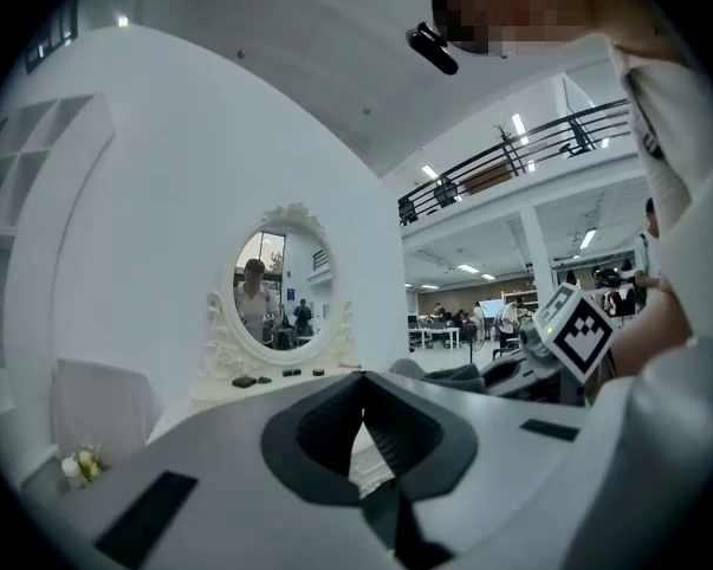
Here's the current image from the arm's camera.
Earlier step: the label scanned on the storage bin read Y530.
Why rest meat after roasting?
Resting lets the juices settle back through the meat, so less runs out when it is sliced.
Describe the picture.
A wide-angle view from a gripper shows an ornate oval white mirror against a white wall, with people and desks in a large workspace behind.
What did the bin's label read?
Y530
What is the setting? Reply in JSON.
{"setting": "large indoor workspace with white walls and an upper level"}
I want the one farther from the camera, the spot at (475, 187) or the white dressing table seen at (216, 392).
spot at (475, 187)
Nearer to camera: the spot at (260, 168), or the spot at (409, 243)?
spot at (260, 168)
